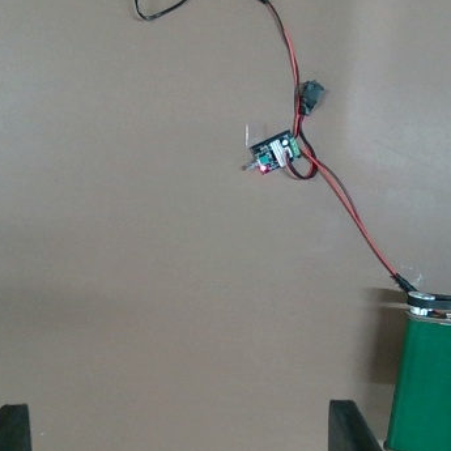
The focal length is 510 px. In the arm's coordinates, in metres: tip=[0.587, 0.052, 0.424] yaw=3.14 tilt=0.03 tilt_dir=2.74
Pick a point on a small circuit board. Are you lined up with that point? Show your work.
Small circuit board: at (279, 150)
Going straight down, the gripper lands at: (194, 238)
Error right in the picture ≈ 0.099 m
Error up in the picture ≈ 0.100 m
Picture right, in the arm's axes = (cos(yaw), sin(yaw)) = (cos(3.14), sin(3.14)) = (-1.000, 0.002)
Picture up, in the arm's axes = (-sin(yaw), cos(yaw)) = (-0.002, -1.000)
Move = error right × picture right + error up × picture up = 0.099 × (-1.000, 0.002) + 0.100 × (-0.002, -1.000) = (-0.099, -0.100) m
New position = tip + move = (0.587, 0.052) + (-0.099, -0.100) = (0.488, -0.048) m
Length of the move = √((-0.099)² + (-0.100)²) = 0.141 m
Lined up (within 0.02 m)? 0.141 ≥ 0.02, so no
